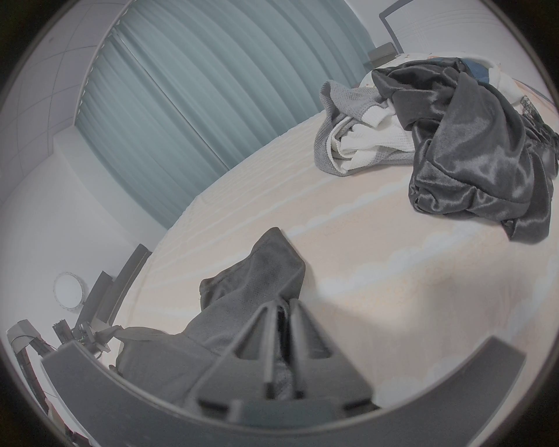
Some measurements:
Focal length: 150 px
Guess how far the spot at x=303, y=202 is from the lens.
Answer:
~20.6 centimeters.
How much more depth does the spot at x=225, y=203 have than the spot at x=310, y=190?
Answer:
~24.6 centimeters.
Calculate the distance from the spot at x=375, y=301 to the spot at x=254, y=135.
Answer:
~146.2 centimeters.
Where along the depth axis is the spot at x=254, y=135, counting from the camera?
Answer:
~123.4 centimeters.
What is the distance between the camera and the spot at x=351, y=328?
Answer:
~7.8 centimeters.
